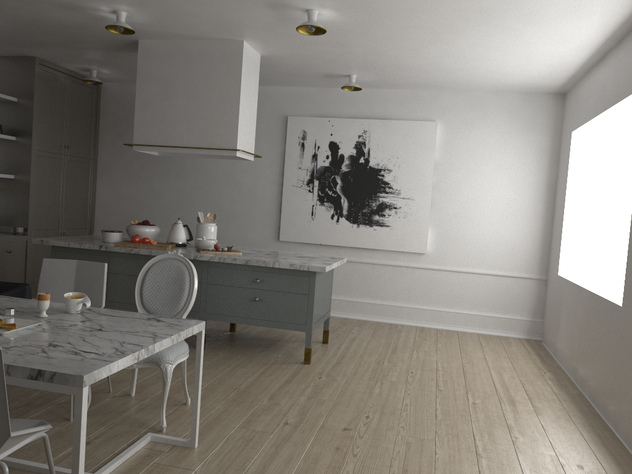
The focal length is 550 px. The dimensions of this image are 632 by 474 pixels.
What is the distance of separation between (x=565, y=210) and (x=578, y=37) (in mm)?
1673

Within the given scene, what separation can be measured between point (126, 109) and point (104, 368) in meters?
5.08

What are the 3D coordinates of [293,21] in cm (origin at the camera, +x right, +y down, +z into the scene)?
(-15, -146, 372)

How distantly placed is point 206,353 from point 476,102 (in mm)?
3507

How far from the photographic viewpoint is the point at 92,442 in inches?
97.1

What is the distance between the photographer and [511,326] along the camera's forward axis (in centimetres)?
537

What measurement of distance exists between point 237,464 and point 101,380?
1.33 m

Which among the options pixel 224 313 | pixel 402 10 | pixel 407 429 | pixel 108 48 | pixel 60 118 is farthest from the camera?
pixel 60 118

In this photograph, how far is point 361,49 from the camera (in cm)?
425

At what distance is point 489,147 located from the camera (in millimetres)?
5370

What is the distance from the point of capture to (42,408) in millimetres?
2803

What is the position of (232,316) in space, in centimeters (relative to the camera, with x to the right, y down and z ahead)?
(-61, 59, 405)

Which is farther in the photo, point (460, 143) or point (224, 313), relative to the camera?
point (460, 143)

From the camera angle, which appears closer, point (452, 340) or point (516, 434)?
point (516, 434)

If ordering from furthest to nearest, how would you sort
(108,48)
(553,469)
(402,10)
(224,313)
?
(108,48)
(224,313)
(402,10)
(553,469)

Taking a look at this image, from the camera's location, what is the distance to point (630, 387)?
292 centimetres

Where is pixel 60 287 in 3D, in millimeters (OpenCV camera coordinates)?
(-1417, 282, 3032)

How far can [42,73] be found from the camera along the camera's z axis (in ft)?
17.7

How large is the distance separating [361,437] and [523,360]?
229cm

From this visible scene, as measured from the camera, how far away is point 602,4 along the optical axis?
305 centimetres

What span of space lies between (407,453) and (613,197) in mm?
3411

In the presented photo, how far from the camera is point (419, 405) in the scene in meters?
3.25

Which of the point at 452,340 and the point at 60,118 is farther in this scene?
the point at 60,118
